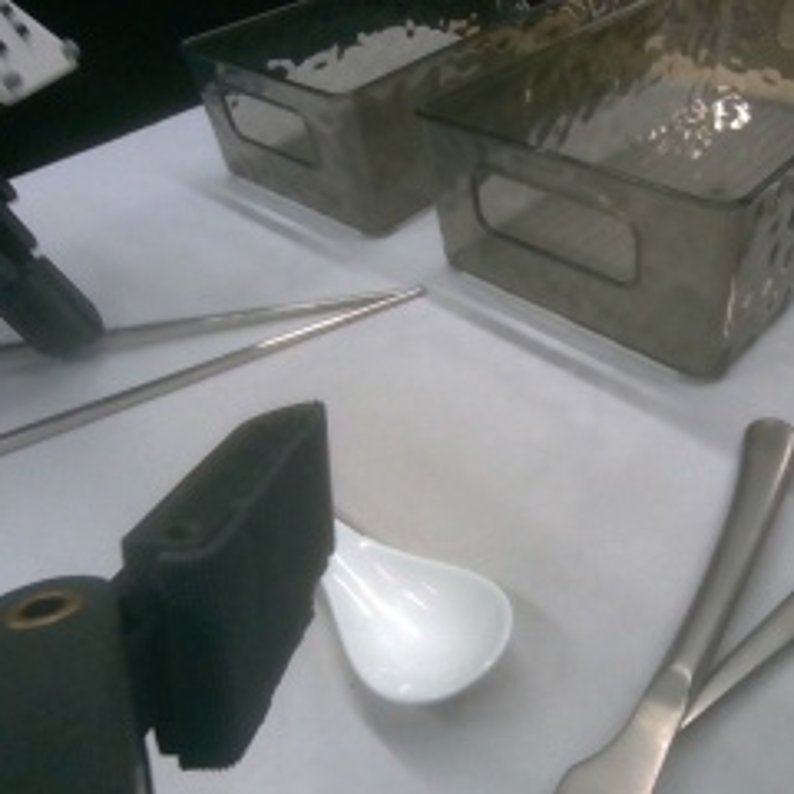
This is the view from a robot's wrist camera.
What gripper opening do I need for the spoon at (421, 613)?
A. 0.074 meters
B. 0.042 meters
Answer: B. 0.042 meters
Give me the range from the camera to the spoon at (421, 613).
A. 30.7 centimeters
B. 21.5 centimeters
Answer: B. 21.5 centimeters
